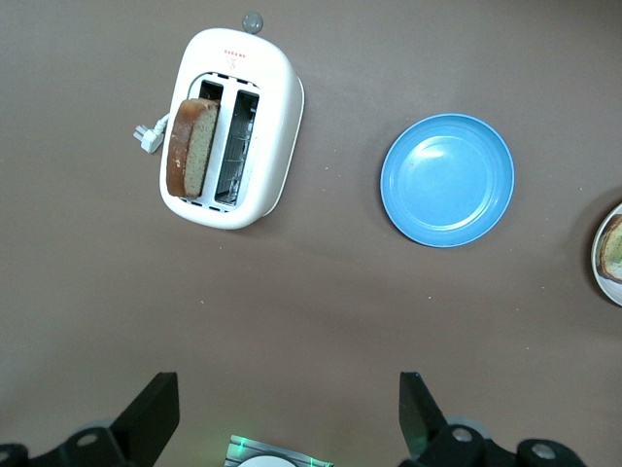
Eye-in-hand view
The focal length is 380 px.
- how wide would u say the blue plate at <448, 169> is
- 196 millimetres
